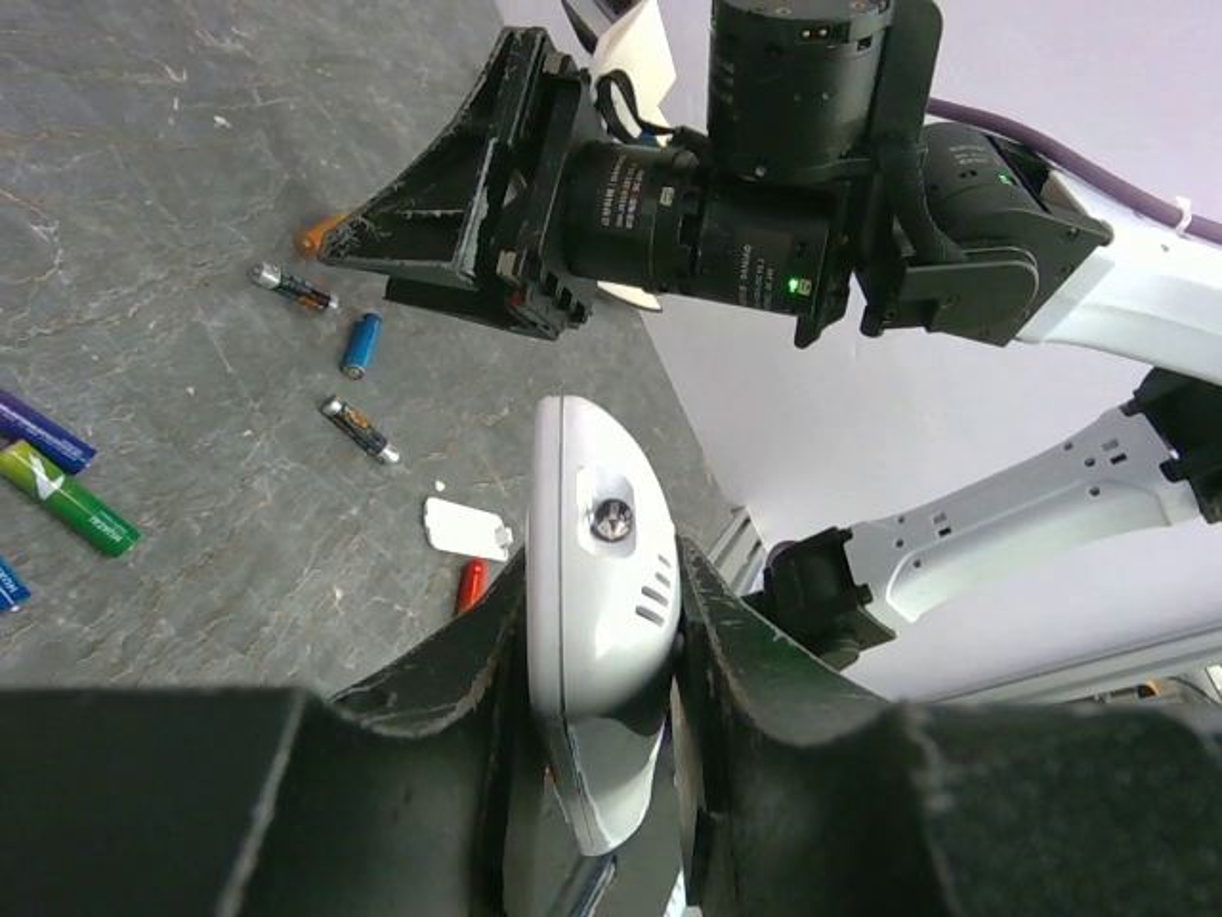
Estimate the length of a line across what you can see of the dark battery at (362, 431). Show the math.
True span ~ 4.2 cm
Edges: (327, 401), (395, 459)
Span in pixels = sqrt((395 - 327)**2 + (459 - 401)**2) = 89 px
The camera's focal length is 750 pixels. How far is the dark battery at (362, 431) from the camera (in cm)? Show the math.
Distance from the camera = focal length * true span / span in pixels = 750 * 4.2 / 89 = 35.4 cm
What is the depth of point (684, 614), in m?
0.114
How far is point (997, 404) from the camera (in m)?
0.758
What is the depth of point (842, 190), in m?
0.265
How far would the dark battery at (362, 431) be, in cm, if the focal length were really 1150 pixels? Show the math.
Distance from the camera = focal length * true span / span in pixels = 1150 * 4.2 / 89 = 54.3 cm
